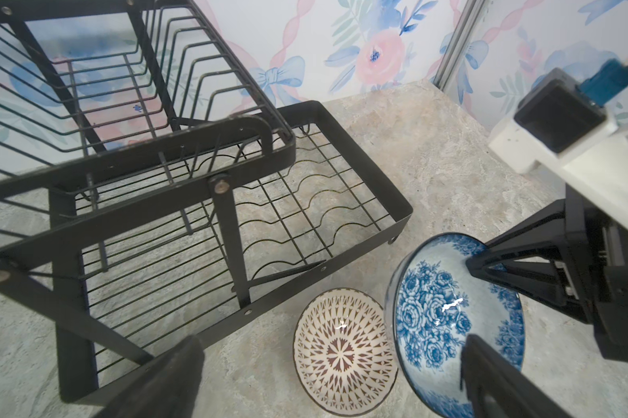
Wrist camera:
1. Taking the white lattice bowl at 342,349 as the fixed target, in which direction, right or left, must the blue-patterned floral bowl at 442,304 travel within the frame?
left
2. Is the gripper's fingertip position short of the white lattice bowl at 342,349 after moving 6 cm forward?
yep
